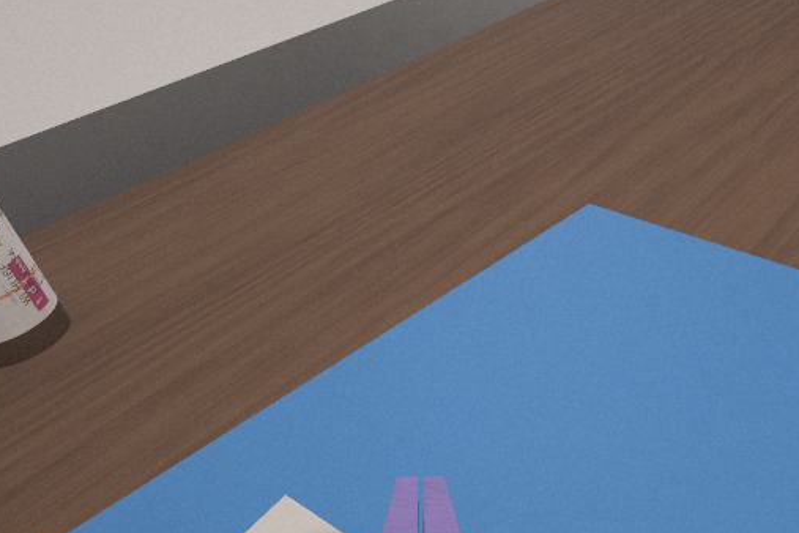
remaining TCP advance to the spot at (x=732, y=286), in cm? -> 16.5cm
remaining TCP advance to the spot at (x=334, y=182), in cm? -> 35.4cm
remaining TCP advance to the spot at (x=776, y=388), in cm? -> 10.4cm
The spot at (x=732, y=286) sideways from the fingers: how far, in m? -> 0.148m right
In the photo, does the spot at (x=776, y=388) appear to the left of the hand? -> no
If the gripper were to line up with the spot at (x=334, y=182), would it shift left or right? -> left
